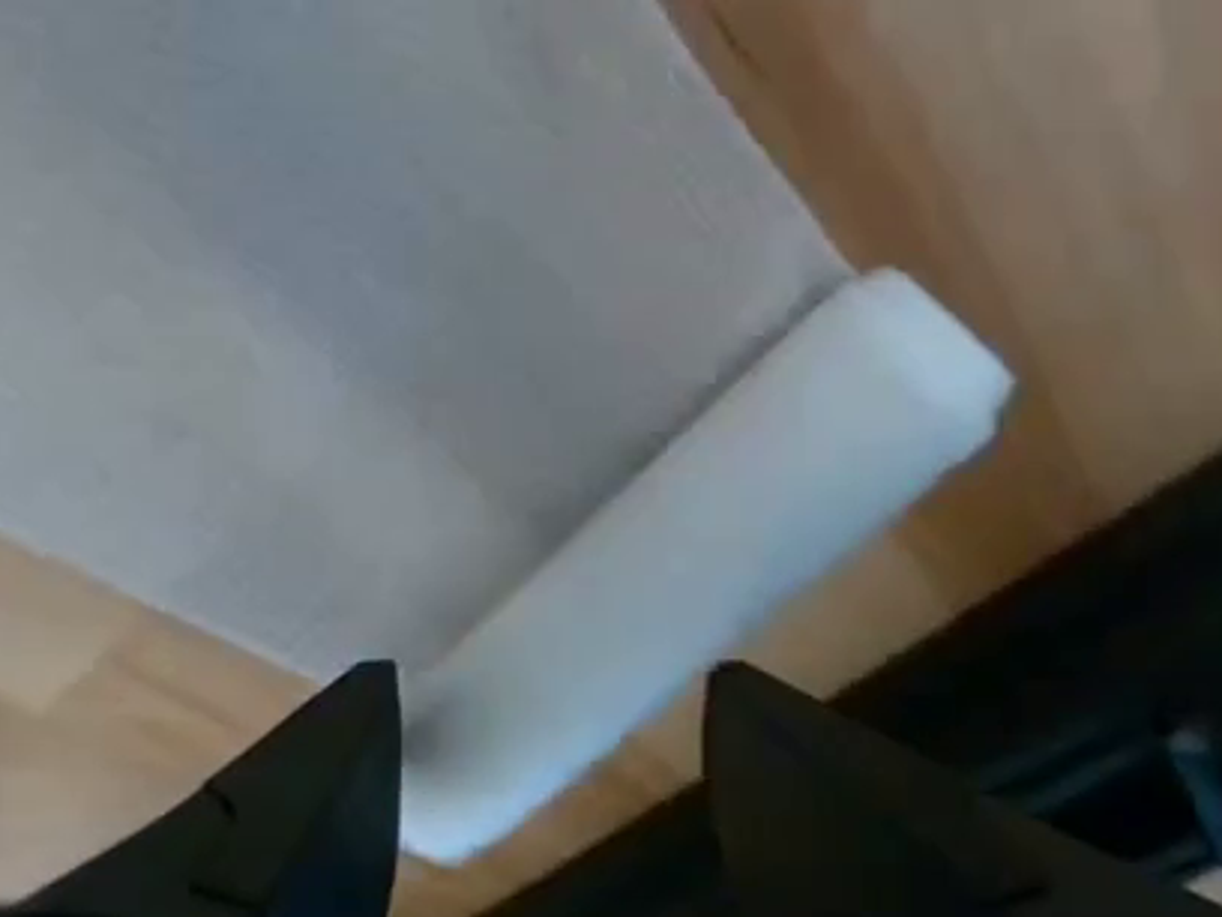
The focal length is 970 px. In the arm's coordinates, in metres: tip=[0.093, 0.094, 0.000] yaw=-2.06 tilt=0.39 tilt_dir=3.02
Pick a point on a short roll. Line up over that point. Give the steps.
Short roll: at (720, 555)
Where the gripper would land: (568, 697)
Offset right in the image ≈ 0.016 m
Offset up in the image ≈ 0.017 m
Image right, in the arm's axes = (cos(yaw), sin(yaw)) = (cos(-2.06), sin(-2.06)) = (-0.470, -0.883)
Image up, in the arm's axes = (-sin(yaw), cos(yaw)) = (0.883, -0.470)
Move = offset right · image right + offset up · image up = 0.016 · (-0.470, -0.883) + 0.017 · (0.883, -0.470) = (0.007, -0.022) m
New position = tip + move = (0.093, 0.094) + (0.007, -0.022) = (0.100, 0.072) m
Distance to move = √(0.007² + (-0.022)²) = 0.023 m
Lined up before the move (within 0.02 m)? 0.023 ≥ 0.02, so no
